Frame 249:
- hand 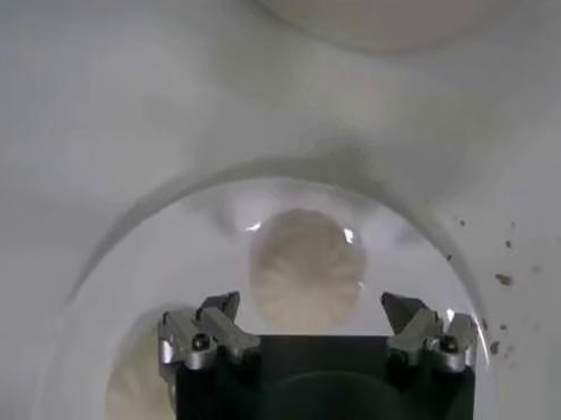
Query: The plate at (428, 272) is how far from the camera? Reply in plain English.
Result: From the lens, the plate at (428, 272) is about 28.1 centimeters away.
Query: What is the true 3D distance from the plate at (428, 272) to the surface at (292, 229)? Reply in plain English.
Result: The Euclidean distance from the plate at (428, 272) to the surface at (292, 229) measures 10.9 centimeters.
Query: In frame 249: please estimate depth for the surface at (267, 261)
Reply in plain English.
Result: Along the camera's viewing axis, the surface at (267, 261) is 28.2 centimeters out.
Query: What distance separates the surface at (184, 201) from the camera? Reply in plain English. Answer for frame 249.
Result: The surface at (184, 201) lies at roughly 26.7 centimeters from the camera.
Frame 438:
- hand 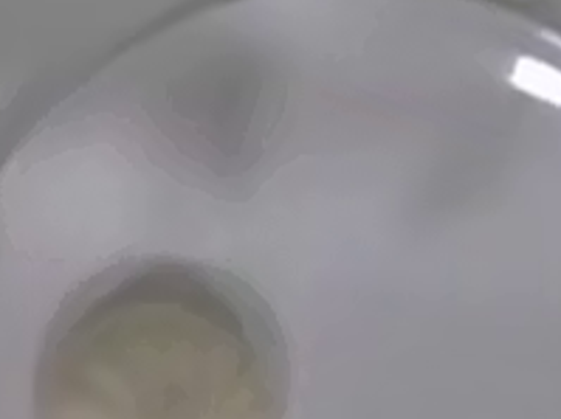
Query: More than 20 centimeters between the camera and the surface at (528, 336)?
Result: Yep.
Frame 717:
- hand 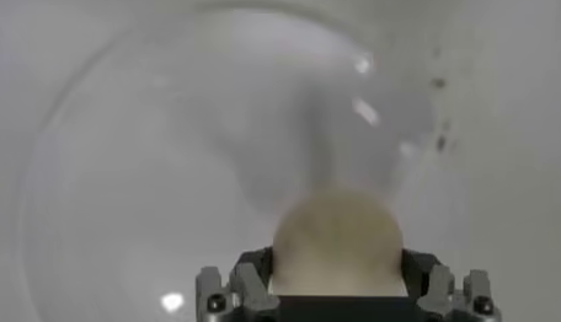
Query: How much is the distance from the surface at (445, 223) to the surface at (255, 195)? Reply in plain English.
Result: The distance of the surface at (445, 223) from the surface at (255, 195) is about 16.0 centimeters.
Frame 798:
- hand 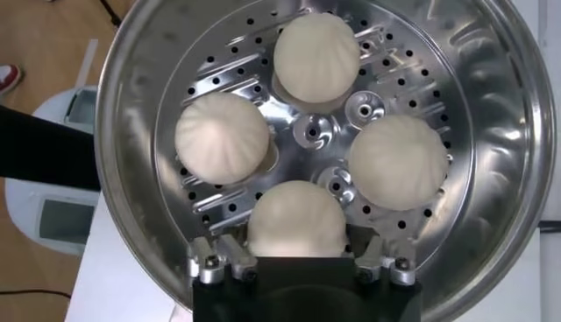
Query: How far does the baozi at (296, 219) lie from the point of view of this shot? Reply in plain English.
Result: The distance from the camera to the baozi at (296, 219) is 22.6 centimeters.
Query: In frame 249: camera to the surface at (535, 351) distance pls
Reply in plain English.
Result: From the lens, the surface at (535, 351) is about 30.1 centimeters away.
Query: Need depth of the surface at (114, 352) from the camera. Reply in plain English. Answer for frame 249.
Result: In camera coordinates, the surface at (114, 352) has a depth of 26.7 centimeters.
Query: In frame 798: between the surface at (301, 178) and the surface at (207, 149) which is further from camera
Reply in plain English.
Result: Comparing the surface at (207, 149) and the surface at (301, 178), the more distant object is the surface at (301, 178).
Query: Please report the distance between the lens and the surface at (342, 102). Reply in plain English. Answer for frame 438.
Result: Along the camera's viewing axis, the surface at (342, 102) is 34.4 centimeters out.
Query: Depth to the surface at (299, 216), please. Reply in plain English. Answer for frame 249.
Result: The photo places the surface at (299, 216) at a depth of 28.0 centimeters.
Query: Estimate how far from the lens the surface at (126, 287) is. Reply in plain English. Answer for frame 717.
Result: The distance between the lens and the surface at (126, 287) is 30.0 centimeters.
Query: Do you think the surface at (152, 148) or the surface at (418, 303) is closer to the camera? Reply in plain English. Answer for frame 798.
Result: Between the surface at (152, 148) and the surface at (418, 303), the one that comes first in depth is the surface at (418, 303).
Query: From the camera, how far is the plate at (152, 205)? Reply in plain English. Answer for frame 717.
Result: Measured from the camera, the plate at (152, 205) is 30.6 centimeters away.
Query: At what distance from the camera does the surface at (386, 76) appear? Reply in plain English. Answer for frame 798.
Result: The estimated depth of the surface at (386, 76) from the camera is 26.3 centimeters.
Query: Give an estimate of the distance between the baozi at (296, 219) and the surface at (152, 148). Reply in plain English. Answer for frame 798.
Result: The Euclidean distance from the baozi at (296, 219) to the surface at (152, 148) measures 13.5 centimeters.
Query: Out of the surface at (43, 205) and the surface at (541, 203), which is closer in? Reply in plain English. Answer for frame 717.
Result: Of the surface at (43, 205) and the surface at (541, 203), the camera is closer to the surface at (43, 205).
